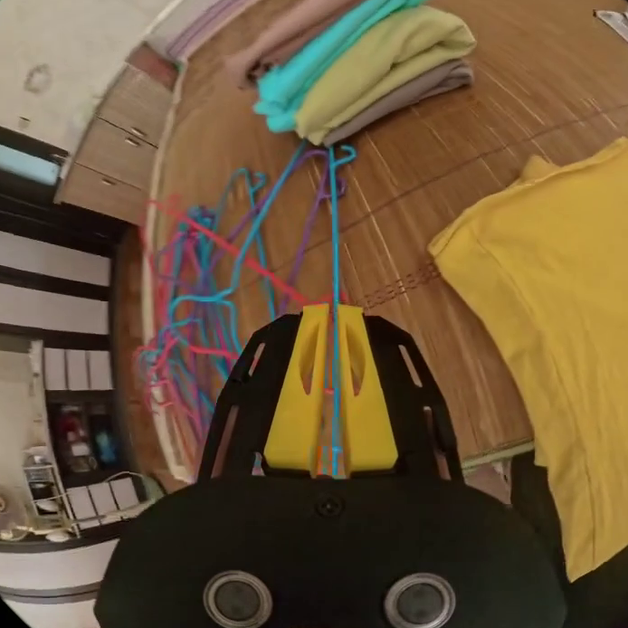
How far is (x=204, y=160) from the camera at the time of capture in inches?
18.45

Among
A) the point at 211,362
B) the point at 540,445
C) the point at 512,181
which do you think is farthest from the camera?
the point at 211,362

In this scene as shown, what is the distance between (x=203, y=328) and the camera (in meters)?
0.370

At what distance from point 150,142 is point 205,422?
1480 mm

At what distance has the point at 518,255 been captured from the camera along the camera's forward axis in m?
0.158

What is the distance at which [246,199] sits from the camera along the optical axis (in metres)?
0.366

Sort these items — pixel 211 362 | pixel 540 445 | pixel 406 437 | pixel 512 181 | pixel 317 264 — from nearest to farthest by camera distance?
pixel 406 437, pixel 540 445, pixel 512 181, pixel 317 264, pixel 211 362

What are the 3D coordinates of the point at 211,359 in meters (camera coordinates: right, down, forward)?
(-0.156, 0.069, 0.368)

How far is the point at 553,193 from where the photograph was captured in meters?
0.147

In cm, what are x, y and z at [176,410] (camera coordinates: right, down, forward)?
(-25.4, 17.6, 41.6)

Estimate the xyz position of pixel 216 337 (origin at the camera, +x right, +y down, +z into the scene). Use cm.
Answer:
(-13.9, 3.4, 35.1)

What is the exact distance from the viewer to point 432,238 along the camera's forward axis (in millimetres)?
219

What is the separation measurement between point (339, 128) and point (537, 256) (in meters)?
0.256

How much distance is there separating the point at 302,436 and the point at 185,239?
442 mm

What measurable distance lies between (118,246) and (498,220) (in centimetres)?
353.6

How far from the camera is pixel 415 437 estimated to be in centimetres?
6.5

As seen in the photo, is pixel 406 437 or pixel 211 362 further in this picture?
pixel 211 362

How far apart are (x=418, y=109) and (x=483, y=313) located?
0.253 meters

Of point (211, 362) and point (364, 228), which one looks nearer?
point (364, 228)

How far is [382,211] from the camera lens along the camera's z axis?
249 millimetres

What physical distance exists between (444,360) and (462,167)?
0.192 metres

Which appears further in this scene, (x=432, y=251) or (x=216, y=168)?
(x=216, y=168)

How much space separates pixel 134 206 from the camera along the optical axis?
1453 mm
